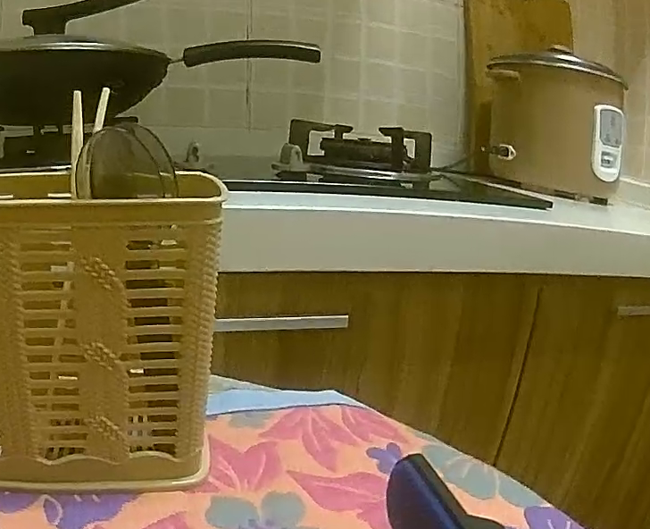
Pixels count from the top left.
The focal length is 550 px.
Taking 0.1 meters as the threshold, is the tan slatted plastic utensil basket seen at [30, 322] beyond it from the camera? Answer yes or no.
Answer: yes
how far away is the surface at [8, 169] from the camera in this shot
Answer: Roughly 0.537 meters.
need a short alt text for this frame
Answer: A kitchen counter with a gas stove and cookware, seen from behind a table with a floral cloth.
Estimate depth: the surface at [170, 374].
Answer: 0.234 meters.
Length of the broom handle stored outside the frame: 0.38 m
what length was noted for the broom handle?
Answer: The broom handle is noted as 0.38 m long.
The surface at [306, 112] or the surface at [38, 13]: which one is farther away from the camera?
Answer: The surface at [306, 112], I'd say.
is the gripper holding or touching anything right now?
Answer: No, nothing is visibly held or touched by the gripper.
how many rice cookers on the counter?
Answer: Just one.
